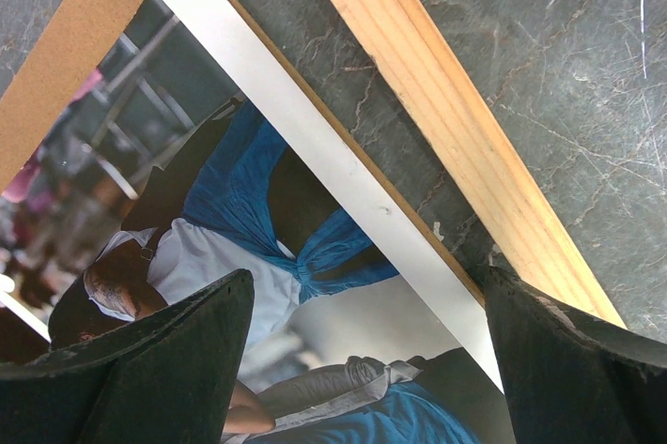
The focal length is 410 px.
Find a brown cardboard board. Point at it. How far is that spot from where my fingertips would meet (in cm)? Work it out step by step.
Where the fingertips would meet: pixel (366, 277), depth ≈ 14.9 cm
Brown cardboard board: pixel (87, 23), depth ≈ 13.7 cm
Forward = object depth − fingertip depth = 13.7 − 14.9 = -1.2 cm
Right of the fingertips ≈ -9.5 cm
Down from the fingertips ≈ -8.8 cm
Straight-line distance = √(forward² + right² + down²) = √((-1.2)² + (-9.5)² + (-8.8)²) = 13.0 cm
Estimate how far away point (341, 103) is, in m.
0.14
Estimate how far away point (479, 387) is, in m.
0.17
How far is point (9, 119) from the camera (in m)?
0.15
